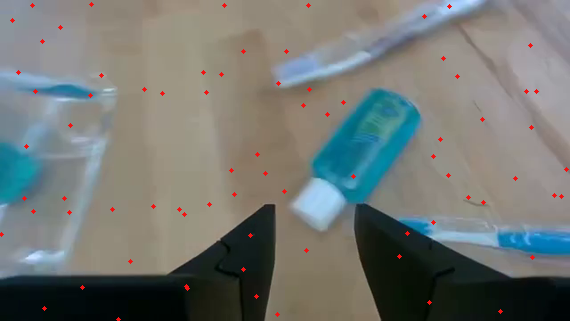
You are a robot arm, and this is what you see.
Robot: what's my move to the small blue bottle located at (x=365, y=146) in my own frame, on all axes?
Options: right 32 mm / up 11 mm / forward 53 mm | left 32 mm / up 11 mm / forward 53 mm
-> right 32 mm / up 11 mm / forward 53 mm
